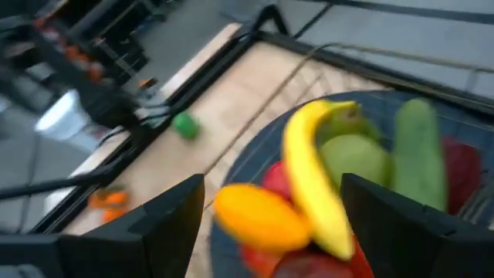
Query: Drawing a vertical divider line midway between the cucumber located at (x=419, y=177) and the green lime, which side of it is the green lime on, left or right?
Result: left
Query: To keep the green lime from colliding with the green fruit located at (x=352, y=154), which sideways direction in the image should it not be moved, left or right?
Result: right
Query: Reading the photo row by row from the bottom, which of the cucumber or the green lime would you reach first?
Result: the cucumber
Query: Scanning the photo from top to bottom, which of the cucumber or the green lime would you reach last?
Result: the cucumber
